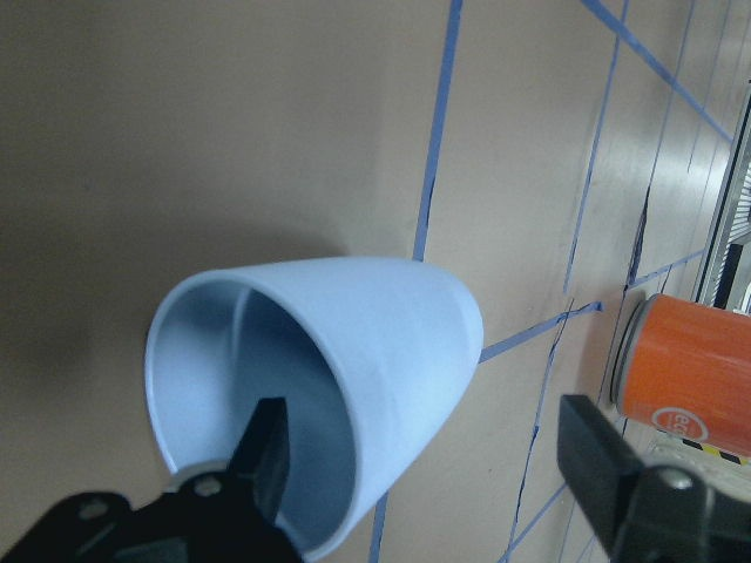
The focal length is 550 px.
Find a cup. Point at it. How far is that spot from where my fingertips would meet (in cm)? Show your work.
Where the fingertips would meet: at (424, 412), depth ~ 15.9 cm
Cup: at (369, 343), depth ~ 13.8 cm
Ahead = object depth - fingertip depth = 13.8 - 15.9 = -2.1 cm
Right of the fingertips ~ -1.6 cm
Down from the fingertips ~ -2.3 cm
Straight-line distance = sqrt(ahead**2 + right**2 + down**2) = sqrt((-2.1)**2 + (-1.6)**2 + (-2.3)**2) = 3.5 cm
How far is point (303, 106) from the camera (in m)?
0.188
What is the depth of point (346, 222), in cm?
22.2
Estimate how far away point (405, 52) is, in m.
0.223
